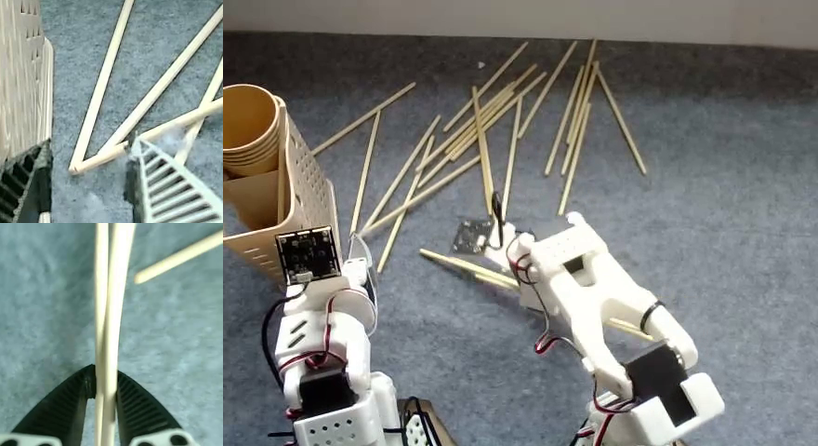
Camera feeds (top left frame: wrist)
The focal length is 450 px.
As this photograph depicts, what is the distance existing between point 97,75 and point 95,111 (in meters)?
0.028

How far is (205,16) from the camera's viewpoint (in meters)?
0.299

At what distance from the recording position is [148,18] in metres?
0.293

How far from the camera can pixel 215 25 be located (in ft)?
0.965

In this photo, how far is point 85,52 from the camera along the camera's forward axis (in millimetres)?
274

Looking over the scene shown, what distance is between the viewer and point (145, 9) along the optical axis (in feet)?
0.975

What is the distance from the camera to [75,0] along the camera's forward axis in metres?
0.296

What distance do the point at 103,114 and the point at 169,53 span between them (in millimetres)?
60

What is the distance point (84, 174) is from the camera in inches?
9.20

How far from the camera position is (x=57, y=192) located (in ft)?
0.747

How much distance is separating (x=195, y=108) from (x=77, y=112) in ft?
0.216

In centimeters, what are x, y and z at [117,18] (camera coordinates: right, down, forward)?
(0.4, -6.1, 29.2)

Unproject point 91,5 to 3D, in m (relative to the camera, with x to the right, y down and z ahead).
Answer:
(-0.013, -0.070, 0.294)

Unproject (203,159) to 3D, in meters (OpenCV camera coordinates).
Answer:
(0.047, 0.025, 0.240)

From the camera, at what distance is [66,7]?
29.2 centimetres
